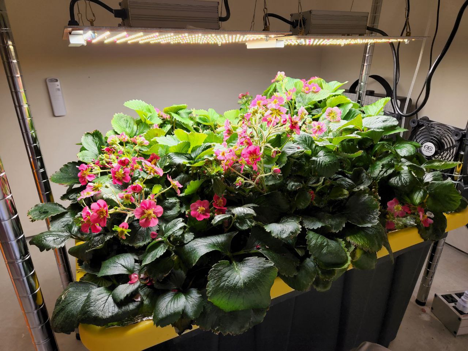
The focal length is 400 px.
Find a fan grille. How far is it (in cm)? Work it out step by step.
Pixel: (436, 140)
Edge pixels: (414, 127), (456, 153)
Size in the image = √((456 - 414)² + (153 - 127)²) = 49 px
True size ≈ 11.4 cm
Depth = focal length · true size / size in the image = 400 · 11.4 / 49 = 93.1 cm
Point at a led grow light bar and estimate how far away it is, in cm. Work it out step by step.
Pixel: (212, 37)
Edge pixels: (63, 37), (422, 37)
Size in the image = 422 - 63 = 359 px
True size ≈ 62.5 cm
Depth = focal length · true size / size in the image = 400 · 62.5 / 359 = 69.6 cm
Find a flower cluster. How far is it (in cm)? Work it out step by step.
Pixel: (406, 214)
Edge pixels: (387, 214), (433, 215)
Size in the image = √((433 - 387)² + (215 - 214)²) = 46 px
True size ≈ 7.9 cm
Depth = focal length · true size / size in the image = 400 · 7.9 / 46 = 68.7 cm
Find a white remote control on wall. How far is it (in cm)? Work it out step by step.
Pixel: (56, 96)
Edge pixels: (51, 76), (61, 115)
Size in the image = √((61 - 51)² + (115 - 76)²) = 40 px
True size ≈ 12.7 cm
Depth = focal length · true size / size in the image = 400 · 12.7 / 40 = 127.0 cm
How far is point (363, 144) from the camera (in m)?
0.749
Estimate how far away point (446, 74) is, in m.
1.211
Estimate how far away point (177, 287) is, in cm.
54.7
